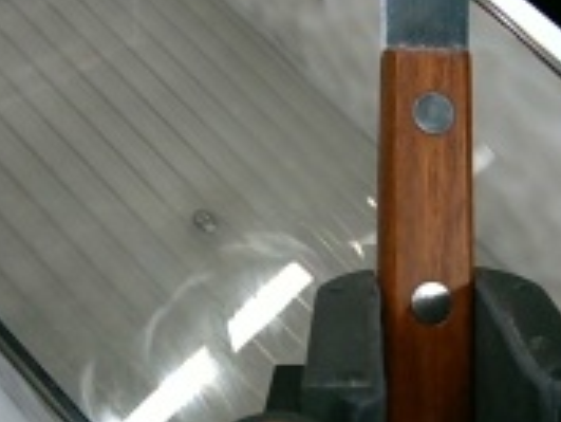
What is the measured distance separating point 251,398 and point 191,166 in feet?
0.273

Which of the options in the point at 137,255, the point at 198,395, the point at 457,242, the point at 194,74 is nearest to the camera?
the point at 457,242

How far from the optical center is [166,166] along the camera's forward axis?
0.239 meters

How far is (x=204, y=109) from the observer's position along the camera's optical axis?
0.254 m

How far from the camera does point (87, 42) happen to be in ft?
0.858

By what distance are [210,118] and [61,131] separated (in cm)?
4.9

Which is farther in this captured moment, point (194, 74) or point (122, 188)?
point (194, 74)

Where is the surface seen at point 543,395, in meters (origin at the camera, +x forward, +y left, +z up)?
(0.068, -0.028, -0.019)

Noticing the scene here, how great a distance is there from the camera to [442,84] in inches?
3.69

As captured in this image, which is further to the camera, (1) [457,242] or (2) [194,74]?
(2) [194,74]

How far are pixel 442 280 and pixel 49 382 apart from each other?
13.7 cm

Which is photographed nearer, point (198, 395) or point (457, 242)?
point (457, 242)

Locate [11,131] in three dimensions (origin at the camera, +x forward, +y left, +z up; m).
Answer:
(0.236, 0.085, 0.025)

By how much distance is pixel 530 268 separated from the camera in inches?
9.25

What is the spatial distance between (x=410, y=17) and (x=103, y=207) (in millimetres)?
154

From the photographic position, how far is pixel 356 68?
0.824 feet

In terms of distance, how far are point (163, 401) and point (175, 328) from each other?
2.3cm

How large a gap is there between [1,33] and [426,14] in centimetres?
20.2

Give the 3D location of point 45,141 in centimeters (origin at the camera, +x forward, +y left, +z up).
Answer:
(23.7, 7.5, 2.2)

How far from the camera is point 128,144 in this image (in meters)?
0.241

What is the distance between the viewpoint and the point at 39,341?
0.200m

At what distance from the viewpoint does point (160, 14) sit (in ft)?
0.902

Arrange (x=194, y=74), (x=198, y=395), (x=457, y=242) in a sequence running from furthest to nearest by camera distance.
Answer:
(x=194, y=74)
(x=198, y=395)
(x=457, y=242)
